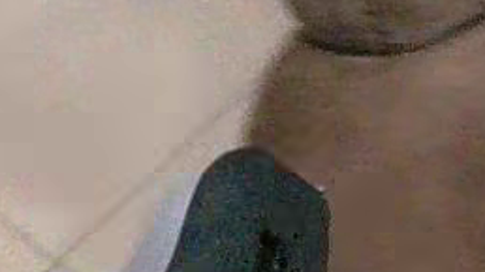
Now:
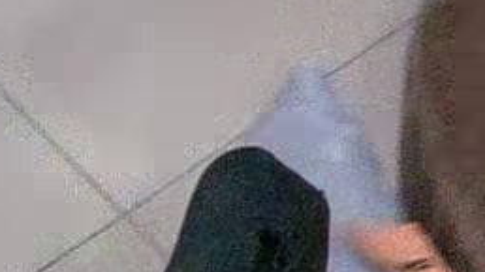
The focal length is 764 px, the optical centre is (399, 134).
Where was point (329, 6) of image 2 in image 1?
[204, 59]
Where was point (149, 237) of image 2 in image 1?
out of view
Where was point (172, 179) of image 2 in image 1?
[88, 228]
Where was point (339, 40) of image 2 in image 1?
[214, 89]
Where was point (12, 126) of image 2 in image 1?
out of view
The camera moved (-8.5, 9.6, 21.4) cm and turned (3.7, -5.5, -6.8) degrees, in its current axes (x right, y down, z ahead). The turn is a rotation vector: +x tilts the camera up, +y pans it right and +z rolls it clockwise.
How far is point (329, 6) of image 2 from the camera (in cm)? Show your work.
In image 1: (204, 59)
Lens distortion: small
Without the rotation = (204, 59) rotated by (-3.7, 5.5, 6.8) degrees = (288, 92)
Disparity in y = 92 − 6 = 86 px
Pixels from centre = 92 − 134 = -42 px
Depth = (focal length × move down − pixels from centre × move ahead) / disparity = (764 × 9.6 − (-42) × 21.4) / 86 = (7334.4 − (-898.8)) / 86 = 8233.2 / 86 = 95.7 cm
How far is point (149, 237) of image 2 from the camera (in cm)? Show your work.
In image 1: out of view, so can't triangulate
Depth by eye ≈ 73.8 cm
